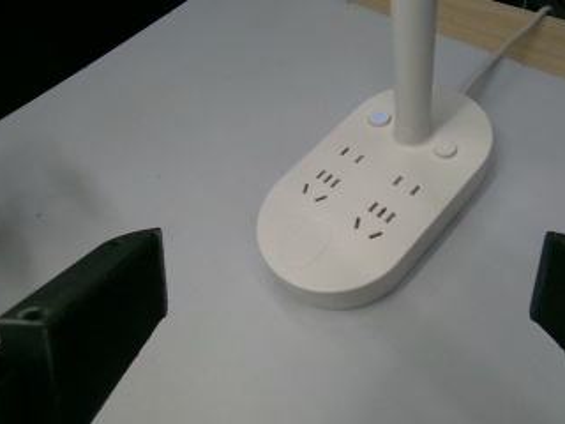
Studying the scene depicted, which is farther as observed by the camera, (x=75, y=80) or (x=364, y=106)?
(x=75, y=80)

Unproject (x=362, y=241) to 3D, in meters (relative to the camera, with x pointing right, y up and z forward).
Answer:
(0.046, -0.017, 0.218)

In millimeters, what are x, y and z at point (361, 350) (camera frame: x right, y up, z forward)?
(45, -79, 215)

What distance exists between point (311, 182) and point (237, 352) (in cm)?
11.6

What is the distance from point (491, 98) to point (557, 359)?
193mm

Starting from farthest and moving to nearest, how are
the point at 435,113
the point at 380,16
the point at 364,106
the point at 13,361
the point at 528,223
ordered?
the point at 380,16
the point at 364,106
the point at 435,113
the point at 528,223
the point at 13,361

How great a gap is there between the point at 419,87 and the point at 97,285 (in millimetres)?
196

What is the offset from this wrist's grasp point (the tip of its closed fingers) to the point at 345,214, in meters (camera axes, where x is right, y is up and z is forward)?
(0.022, 0.007, 0.119)

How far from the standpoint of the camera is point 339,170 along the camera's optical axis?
9.84 inches

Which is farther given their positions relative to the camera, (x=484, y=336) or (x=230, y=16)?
(x=230, y=16)

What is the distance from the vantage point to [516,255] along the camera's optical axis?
0.713 ft

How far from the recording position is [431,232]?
8.66 inches

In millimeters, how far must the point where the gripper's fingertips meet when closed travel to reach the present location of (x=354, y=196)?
129

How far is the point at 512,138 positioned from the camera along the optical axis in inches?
10.26

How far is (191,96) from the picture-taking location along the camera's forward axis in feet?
1.284

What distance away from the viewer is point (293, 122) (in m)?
0.330

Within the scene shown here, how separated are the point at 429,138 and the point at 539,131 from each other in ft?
0.287

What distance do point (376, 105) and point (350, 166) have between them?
0.059 m

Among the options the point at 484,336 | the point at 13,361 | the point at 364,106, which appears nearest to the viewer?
the point at 13,361

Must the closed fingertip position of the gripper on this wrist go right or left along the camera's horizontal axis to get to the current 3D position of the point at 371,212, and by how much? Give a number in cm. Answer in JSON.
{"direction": "right", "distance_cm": 3.7}

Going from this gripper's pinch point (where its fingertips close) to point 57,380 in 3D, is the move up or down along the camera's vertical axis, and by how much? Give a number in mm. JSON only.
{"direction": "down", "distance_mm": 17}

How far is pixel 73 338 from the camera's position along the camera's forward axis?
0.209 feet

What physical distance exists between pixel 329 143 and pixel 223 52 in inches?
8.66

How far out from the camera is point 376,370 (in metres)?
0.207

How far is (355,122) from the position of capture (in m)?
0.270

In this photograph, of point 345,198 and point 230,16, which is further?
point 230,16

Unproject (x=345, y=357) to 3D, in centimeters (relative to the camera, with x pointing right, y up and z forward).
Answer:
(3.6, -8.3, 21.6)
